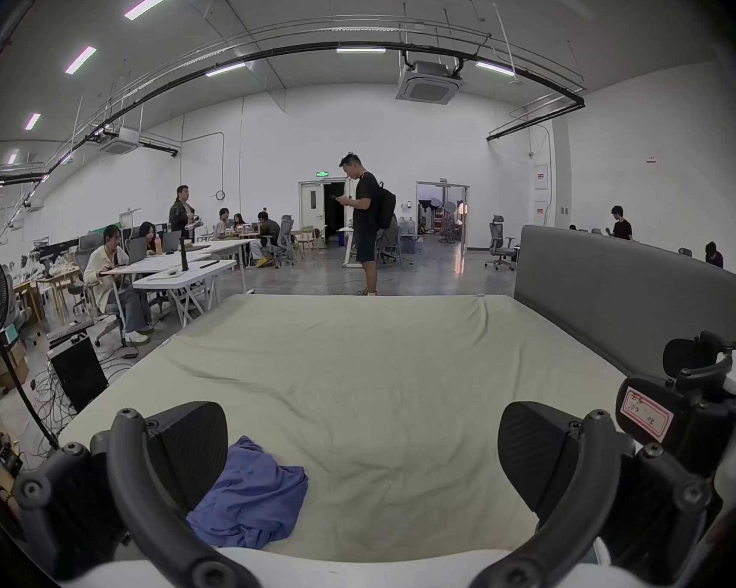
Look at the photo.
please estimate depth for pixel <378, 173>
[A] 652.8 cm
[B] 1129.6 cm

[A] 652.8 cm

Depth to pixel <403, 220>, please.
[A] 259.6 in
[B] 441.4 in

[A] 259.6 in

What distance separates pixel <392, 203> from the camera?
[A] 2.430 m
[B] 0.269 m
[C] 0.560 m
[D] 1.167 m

[A] 2.430 m

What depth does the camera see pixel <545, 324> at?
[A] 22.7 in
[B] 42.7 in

[B] 42.7 in

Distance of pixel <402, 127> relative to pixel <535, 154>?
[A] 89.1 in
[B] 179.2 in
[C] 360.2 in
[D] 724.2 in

[B] 179.2 in

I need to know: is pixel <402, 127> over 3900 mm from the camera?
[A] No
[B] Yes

[B] Yes

